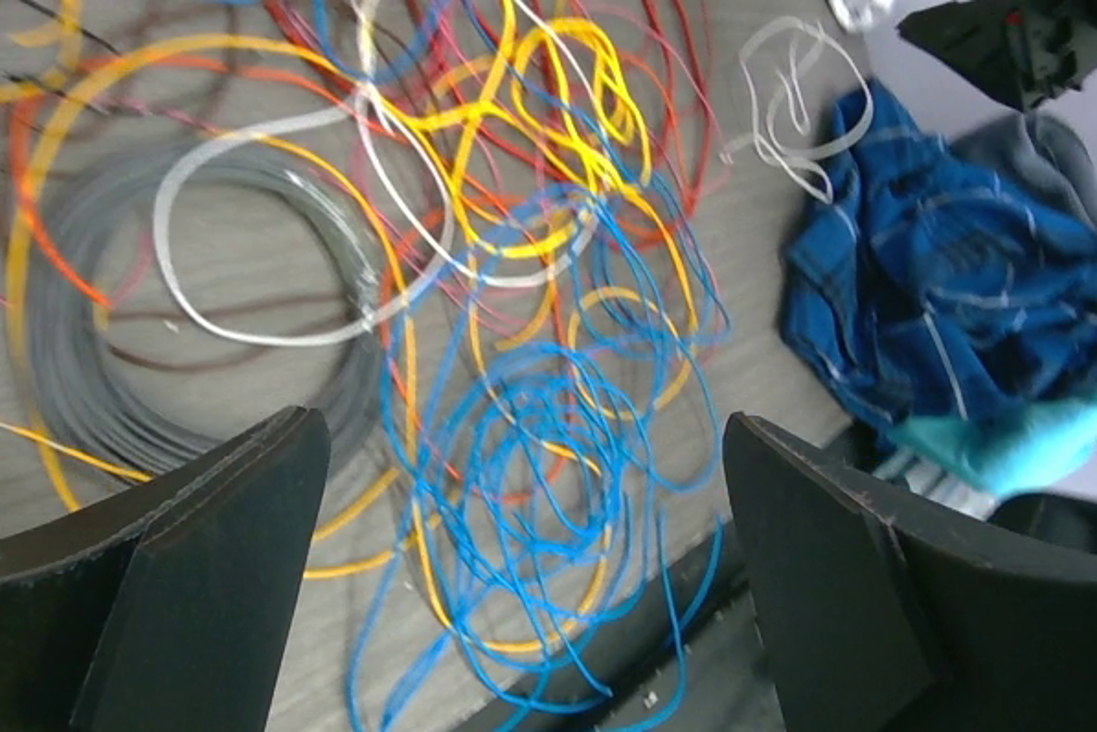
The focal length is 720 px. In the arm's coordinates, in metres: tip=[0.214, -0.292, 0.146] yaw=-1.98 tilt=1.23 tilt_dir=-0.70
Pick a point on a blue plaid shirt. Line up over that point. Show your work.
Blue plaid shirt: at (949, 297)
Going straight down, the gripper lands at: (283, 467)
Gap right in the image ~ 0.393 m
Gap up in the image ~ 0.124 m
Image right, in the arm's axes = (cos(yaw), sin(yaw)) = (cos(-1.98), sin(-1.98)) = (-0.398, -0.917)
Image up, in the arm's axes = (-sin(yaw), cos(yaw)) = (0.917, -0.398)
Move = gap right * image right + gap up * image up = 0.393 * (-0.398, -0.917) + 0.124 * (0.917, -0.398) = (-0.043, -0.410) m
New position = tip + move = (0.214, -0.292) + (-0.043, -0.410) = (0.171, -0.702) m
Distance to move = sqrt((-0.043)**2 + (-0.410)**2) = 0.412 m
Already lined up (within 0.02 m)? 0.412 >= 0.02, so no
